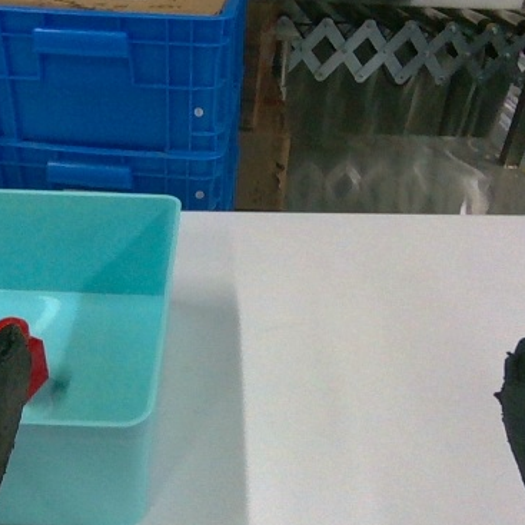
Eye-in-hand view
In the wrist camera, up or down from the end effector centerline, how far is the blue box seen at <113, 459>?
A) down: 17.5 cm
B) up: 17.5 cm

A

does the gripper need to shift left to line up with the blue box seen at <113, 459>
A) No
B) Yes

B

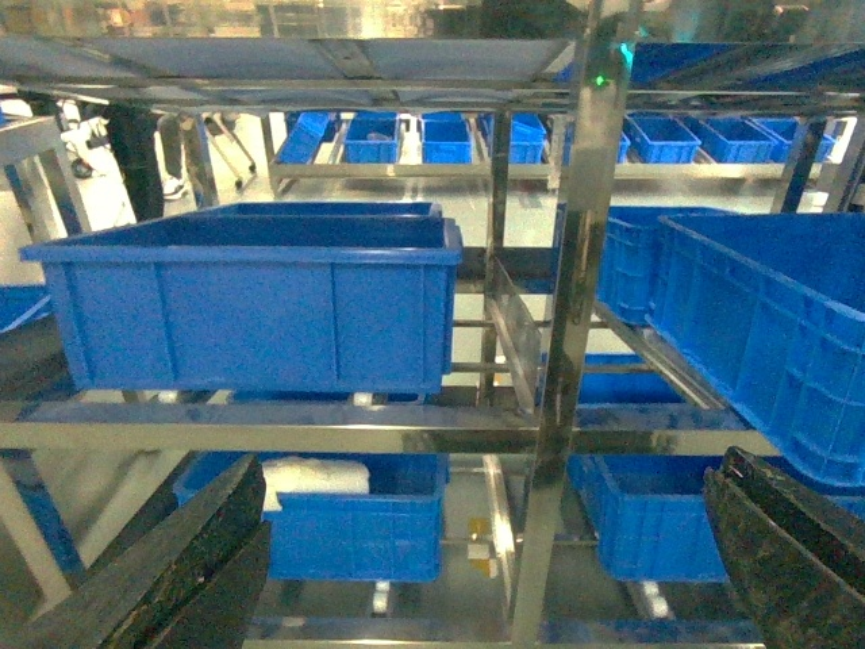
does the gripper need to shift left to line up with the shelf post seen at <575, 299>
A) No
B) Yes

A

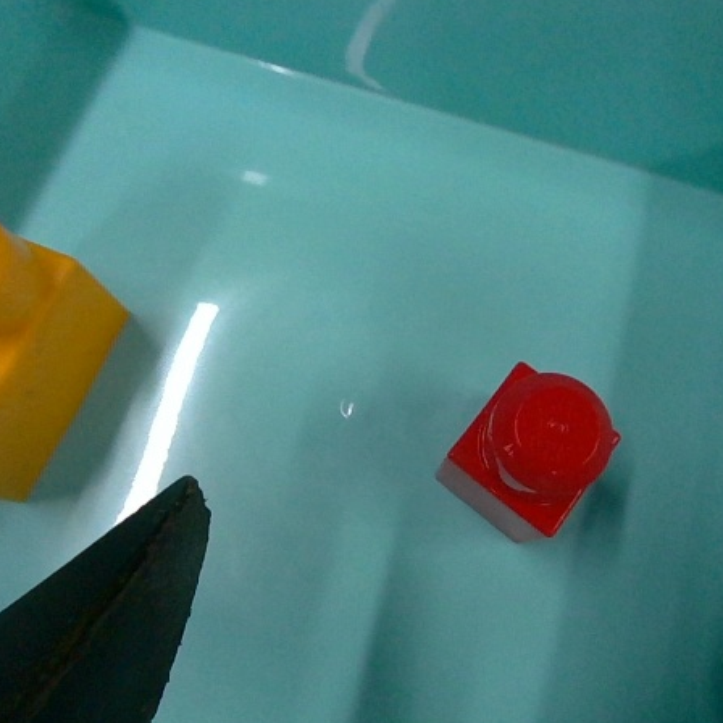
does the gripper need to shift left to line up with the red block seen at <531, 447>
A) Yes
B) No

B

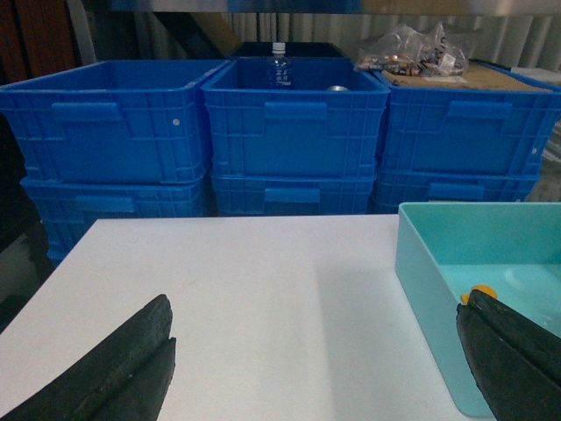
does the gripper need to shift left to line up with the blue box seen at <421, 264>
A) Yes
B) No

B

